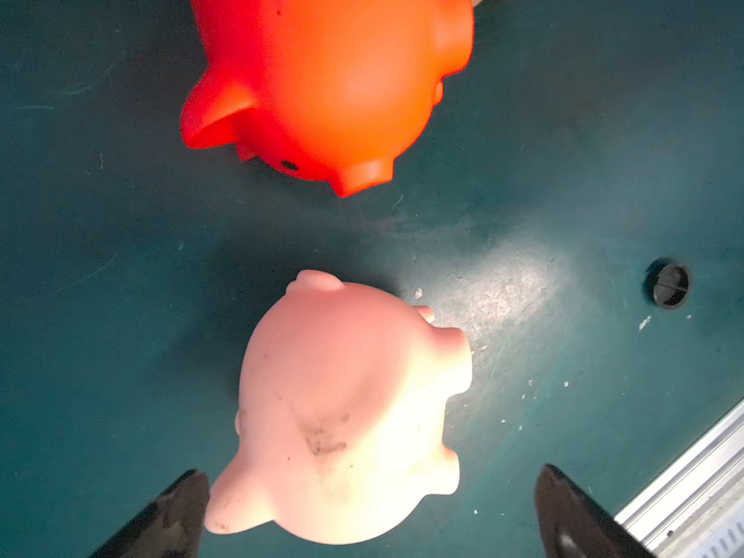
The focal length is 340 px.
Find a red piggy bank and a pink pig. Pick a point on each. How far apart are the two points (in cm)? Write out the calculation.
Red piggy bank: pixel (332, 40), depth: about 10.8 cm
Pink pig: pixel (352, 373), depth: about 13.3 cm
Difference across the image: about 10.8 cm
Depth difference = 13.3 - 10.8 = 2.5 cm
Straight-line distance = sqrt(difference across the image^2 + depth difference^2) = sqrt(10.8^2 + 2.5^2) = 11.1 cm
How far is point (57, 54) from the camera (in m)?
0.17
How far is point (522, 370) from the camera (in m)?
0.25
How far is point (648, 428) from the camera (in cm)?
28.5
